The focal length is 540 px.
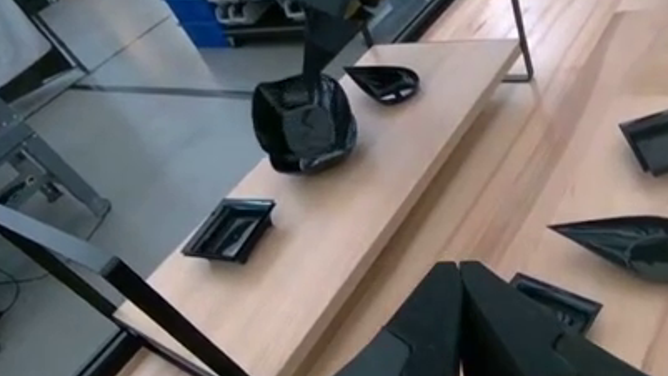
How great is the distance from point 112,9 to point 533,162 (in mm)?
4974

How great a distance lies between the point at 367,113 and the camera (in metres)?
0.537

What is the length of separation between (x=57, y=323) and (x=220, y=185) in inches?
31.72

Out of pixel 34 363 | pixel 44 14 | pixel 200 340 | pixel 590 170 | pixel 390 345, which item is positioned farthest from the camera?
pixel 44 14

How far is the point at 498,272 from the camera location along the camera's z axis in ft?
1.244

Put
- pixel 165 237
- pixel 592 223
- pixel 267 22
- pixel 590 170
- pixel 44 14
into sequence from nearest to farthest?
pixel 592 223 < pixel 590 170 < pixel 165 237 < pixel 267 22 < pixel 44 14

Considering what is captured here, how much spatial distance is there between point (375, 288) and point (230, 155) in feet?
7.515

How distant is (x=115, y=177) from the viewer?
9.884ft

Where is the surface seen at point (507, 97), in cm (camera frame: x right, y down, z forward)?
(17.7, -9.3, 53.4)

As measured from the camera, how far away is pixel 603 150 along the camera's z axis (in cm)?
41.8

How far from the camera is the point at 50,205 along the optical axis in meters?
2.957

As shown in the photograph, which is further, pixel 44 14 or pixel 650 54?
pixel 44 14

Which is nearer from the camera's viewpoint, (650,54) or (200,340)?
(200,340)

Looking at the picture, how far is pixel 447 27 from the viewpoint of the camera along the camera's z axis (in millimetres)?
708

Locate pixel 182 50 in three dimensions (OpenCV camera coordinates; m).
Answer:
(-1.083, -1.001, 4.137)

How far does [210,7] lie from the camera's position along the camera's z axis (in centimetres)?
359.6

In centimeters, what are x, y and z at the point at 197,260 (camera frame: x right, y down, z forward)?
(-11.3, 6.1, 47.5)

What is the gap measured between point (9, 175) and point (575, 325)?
311.7 cm

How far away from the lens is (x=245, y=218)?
18.63 inches

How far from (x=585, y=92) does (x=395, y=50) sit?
223 millimetres

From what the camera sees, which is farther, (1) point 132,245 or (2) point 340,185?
(1) point 132,245

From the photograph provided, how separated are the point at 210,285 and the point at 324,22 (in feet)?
0.759

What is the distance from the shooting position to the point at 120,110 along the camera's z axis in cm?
372.7
